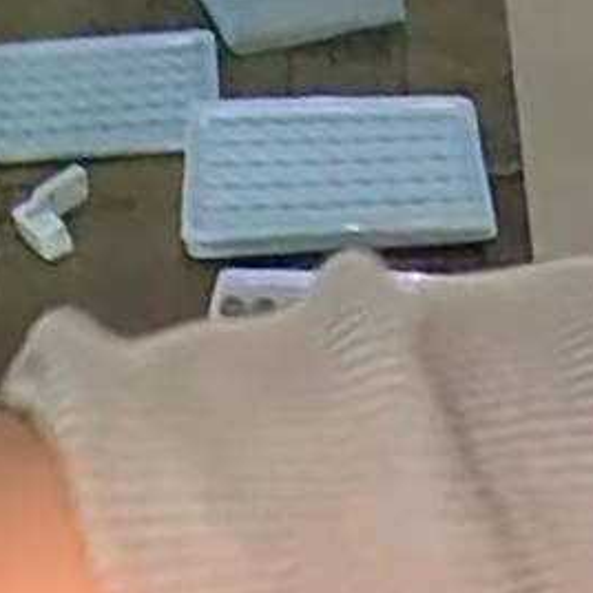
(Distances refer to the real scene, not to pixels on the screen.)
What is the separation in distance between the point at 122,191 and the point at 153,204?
19 mm

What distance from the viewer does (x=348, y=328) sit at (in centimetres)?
26.5

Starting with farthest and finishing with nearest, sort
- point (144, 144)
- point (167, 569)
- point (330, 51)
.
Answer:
point (330, 51) → point (144, 144) → point (167, 569)

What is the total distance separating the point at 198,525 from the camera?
247 mm

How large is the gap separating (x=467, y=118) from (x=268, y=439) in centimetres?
42.7

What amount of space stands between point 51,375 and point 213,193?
35.9 centimetres

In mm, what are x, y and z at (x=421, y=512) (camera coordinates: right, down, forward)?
(22, 38, 246)

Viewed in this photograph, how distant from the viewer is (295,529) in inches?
9.73

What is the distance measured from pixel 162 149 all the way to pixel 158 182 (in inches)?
1.04

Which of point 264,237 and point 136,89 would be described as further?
point 136,89

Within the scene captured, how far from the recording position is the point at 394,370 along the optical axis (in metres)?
0.254

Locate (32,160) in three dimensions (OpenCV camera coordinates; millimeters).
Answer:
(-120, -61, 675)

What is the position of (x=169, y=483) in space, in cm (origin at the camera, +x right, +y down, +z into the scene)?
(-2.2, 3.3, 24.9)

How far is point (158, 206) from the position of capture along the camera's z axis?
636mm

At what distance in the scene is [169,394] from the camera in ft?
0.861

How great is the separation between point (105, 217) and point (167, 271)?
4.5 cm

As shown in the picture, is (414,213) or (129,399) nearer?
(129,399)

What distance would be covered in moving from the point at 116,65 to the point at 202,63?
0.147 ft

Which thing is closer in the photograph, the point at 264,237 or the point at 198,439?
the point at 198,439

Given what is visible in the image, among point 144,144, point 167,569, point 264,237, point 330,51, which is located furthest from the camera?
point 330,51

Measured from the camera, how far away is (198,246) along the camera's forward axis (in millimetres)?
600

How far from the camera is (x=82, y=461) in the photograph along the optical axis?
25.0 centimetres

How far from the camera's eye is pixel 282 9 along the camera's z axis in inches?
29.10
